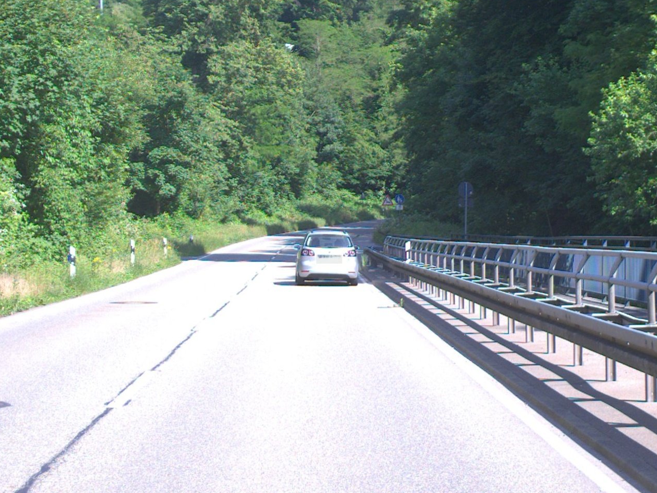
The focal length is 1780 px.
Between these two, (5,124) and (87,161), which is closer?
(5,124)

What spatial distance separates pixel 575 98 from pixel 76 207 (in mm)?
18507

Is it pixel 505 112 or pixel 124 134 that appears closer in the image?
pixel 124 134

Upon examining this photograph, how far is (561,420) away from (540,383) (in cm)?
267

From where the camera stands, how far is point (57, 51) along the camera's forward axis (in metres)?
44.9

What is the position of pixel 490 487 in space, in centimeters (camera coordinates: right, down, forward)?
(98, 144, 1072)

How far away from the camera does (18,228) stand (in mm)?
38428

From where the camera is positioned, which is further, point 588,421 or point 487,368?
point 487,368

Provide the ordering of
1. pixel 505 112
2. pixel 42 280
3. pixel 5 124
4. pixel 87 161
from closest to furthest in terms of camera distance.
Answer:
pixel 42 280 → pixel 5 124 → pixel 87 161 → pixel 505 112

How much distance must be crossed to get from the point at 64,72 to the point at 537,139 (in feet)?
108

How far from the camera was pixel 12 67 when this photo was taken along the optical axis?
43330mm

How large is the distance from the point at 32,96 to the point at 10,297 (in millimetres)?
12220

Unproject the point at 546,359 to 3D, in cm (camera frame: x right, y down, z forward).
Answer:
(245, 126, 1999)

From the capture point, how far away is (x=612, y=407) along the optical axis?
14579 millimetres

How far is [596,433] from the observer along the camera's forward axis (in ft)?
42.4

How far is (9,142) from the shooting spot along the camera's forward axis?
4331cm

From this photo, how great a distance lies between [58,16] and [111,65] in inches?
378

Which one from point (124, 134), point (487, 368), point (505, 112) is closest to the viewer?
point (487, 368)

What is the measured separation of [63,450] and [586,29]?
50.6 metres

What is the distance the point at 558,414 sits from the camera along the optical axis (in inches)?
586

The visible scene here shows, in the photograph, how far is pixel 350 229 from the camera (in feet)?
162

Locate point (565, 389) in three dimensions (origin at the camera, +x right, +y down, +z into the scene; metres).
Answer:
(2.19, 1.32, 16.41)

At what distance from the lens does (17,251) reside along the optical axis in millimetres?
37936
